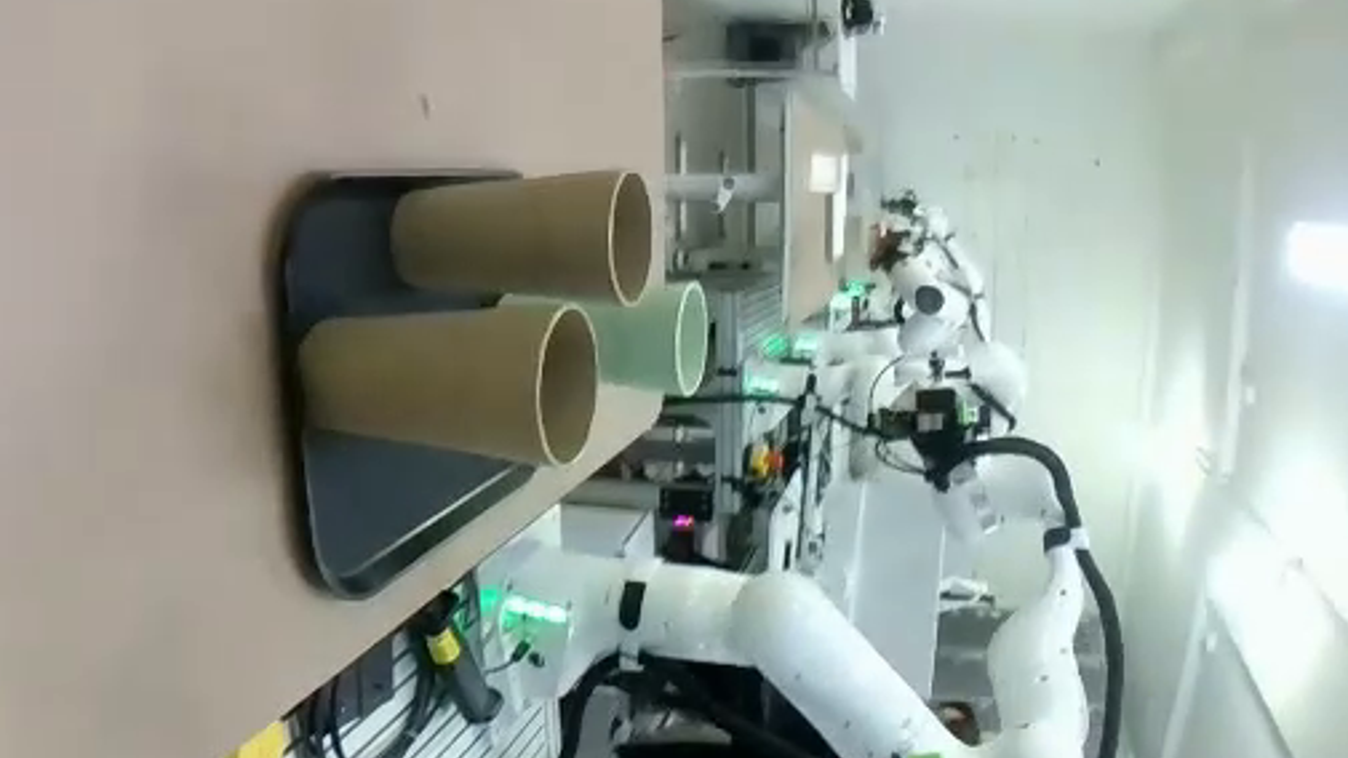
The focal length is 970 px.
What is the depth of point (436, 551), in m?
0.676
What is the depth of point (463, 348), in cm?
48.4
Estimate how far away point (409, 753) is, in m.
0.953
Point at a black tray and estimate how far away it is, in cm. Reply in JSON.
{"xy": [375, 503], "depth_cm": 61.3}
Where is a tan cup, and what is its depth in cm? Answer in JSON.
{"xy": [548, 236], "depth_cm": 56.1}
